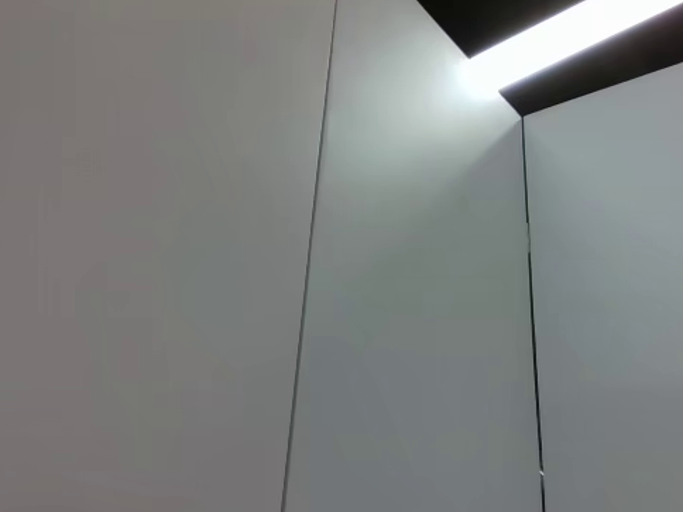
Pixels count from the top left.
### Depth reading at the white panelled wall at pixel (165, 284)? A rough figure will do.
0.57 metres.

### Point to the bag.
I'd need a view that shows the bag, and this one doesn't.

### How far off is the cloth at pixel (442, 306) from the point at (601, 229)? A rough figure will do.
I can't tell, because I don't see any cloth.

